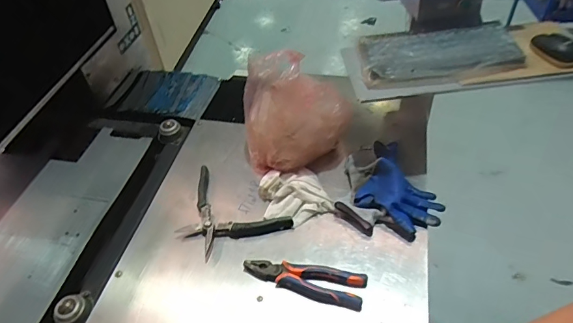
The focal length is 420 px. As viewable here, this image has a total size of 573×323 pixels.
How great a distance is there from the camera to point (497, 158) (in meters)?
1.78

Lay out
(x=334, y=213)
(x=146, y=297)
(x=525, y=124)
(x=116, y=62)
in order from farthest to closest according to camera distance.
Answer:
(x=525, y=124)
(x=116, y=62)
(x=334, y=213)
(x=146, y=297)

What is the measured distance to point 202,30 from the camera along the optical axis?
2.55 meters

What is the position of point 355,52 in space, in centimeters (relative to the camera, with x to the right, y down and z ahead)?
(13.6, -21.6, 83.8)

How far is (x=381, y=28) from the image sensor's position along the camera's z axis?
99.88 inches

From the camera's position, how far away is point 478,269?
1511 mm

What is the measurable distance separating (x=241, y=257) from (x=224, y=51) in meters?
2.00

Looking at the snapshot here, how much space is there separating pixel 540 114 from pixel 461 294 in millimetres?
786

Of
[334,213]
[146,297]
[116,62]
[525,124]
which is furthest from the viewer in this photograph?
[525,124]

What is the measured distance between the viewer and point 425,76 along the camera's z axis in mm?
737

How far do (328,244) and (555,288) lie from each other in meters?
1.14

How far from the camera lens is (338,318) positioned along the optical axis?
2.139ft

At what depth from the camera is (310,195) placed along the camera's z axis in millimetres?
759

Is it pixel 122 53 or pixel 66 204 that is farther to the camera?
pixel 122 53

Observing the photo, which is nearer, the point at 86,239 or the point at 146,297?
the point at 146,297

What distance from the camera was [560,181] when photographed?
1.78 meters

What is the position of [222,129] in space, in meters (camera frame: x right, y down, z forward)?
(-0.141, -0.069, 0.929)

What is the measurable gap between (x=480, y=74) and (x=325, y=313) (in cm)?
47.5

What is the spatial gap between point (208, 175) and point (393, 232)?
359mm

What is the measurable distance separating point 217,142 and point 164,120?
0.15 metres

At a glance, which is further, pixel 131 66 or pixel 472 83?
pixel 131 66

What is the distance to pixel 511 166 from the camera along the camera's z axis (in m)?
1.79

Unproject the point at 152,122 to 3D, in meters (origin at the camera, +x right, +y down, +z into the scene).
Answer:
(-0.308, -0.089, 0.976)
